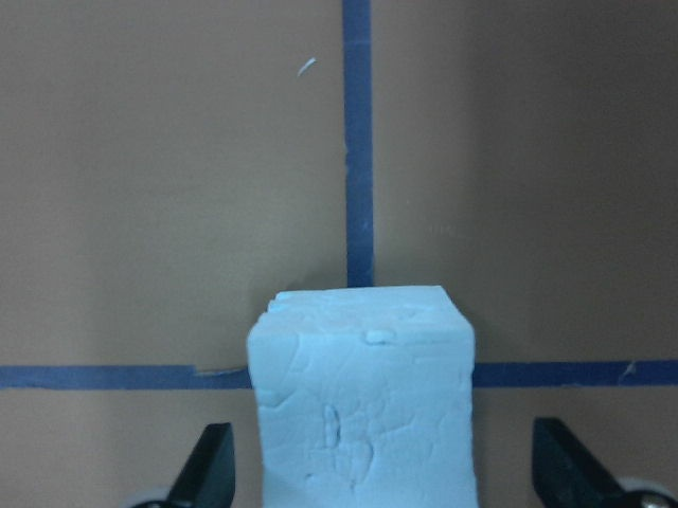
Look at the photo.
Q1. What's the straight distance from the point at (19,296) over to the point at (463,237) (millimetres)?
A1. approx. 170 mm

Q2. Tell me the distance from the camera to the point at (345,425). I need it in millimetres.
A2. approx. 128 mm

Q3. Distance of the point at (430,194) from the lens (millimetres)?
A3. approx. 179 mm

